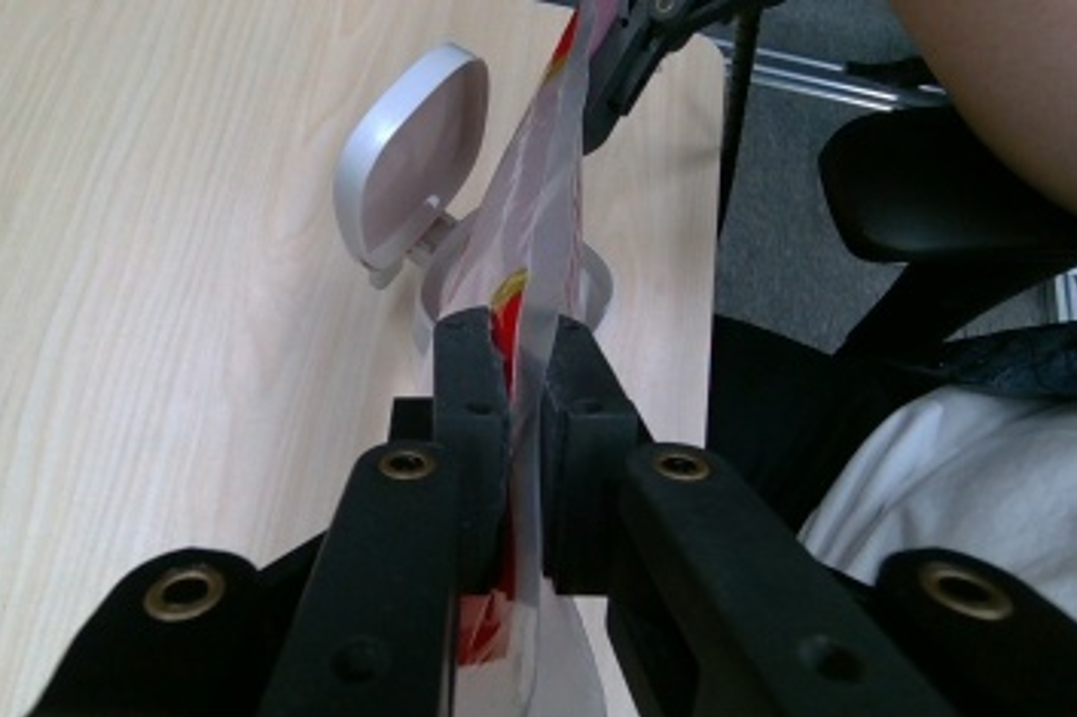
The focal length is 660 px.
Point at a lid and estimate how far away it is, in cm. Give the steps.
Location: (413, 151)
Opposite edges: (365, 266), (452, 44)
Size in pixels = sqrt((452 - 365)^2 + (266 - 44)^2) = 238 px
Physical size ≈ 8.1 cm
Depth = focal length * physical size / size in pixels = 660 * 8.1 / 238 = 22.5 cm
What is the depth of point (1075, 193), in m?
0.327
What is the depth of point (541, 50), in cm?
43.9
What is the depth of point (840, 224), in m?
0.361
